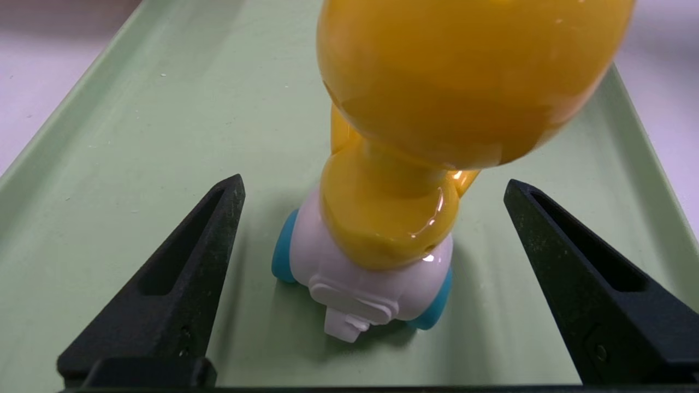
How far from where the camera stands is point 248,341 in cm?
11.6

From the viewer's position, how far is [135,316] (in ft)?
0.223

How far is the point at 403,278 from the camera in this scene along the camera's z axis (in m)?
0.098

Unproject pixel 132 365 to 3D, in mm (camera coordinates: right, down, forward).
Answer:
(-36, 28, 58)

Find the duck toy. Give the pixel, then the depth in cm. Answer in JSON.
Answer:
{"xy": [383, 218], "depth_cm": 8.8}

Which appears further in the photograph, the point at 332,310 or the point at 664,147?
the point at 664,147

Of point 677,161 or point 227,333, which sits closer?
point 227,333

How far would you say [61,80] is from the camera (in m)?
0.167

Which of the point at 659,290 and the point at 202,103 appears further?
the point at 202,103

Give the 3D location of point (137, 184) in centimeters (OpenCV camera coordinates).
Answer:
(-8.5, -0.6, 14.1)

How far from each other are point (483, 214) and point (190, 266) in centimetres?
12.1

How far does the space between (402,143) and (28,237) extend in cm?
14.1

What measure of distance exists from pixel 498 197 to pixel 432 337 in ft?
0.236

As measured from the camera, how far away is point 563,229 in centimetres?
9.5

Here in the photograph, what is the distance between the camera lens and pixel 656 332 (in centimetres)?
6.6

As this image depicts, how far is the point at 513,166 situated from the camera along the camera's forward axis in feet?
0.561

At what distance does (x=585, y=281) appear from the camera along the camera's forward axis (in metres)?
0.082

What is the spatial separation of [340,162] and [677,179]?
0.195 m
